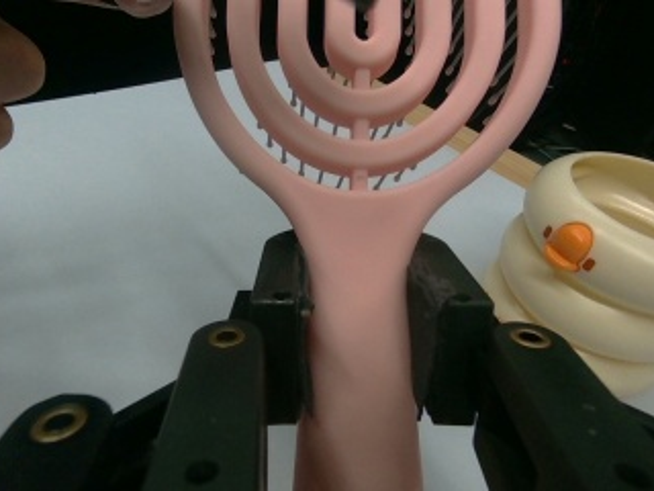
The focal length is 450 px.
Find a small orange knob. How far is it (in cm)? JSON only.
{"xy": [571, 240], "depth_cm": 18.9}
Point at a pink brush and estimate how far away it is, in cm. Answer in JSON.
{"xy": [360, 221], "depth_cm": 9.0}
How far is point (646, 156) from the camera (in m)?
1.407
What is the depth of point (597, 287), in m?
0.189
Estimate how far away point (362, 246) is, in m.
0.090
